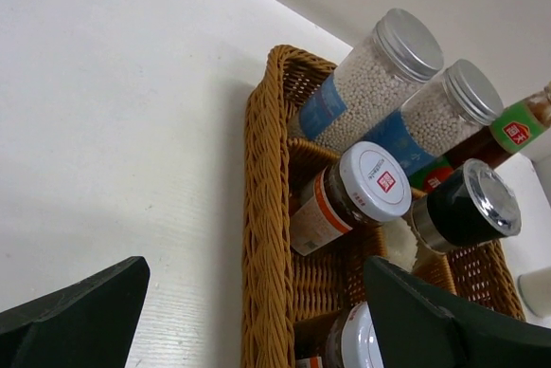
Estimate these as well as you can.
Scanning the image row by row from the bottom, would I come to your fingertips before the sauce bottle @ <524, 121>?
yes
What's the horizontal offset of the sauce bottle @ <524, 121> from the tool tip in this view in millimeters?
226 right
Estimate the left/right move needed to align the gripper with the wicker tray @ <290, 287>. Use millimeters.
20 right
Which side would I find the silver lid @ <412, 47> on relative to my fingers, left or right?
right
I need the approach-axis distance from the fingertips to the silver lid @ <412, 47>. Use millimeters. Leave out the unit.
175
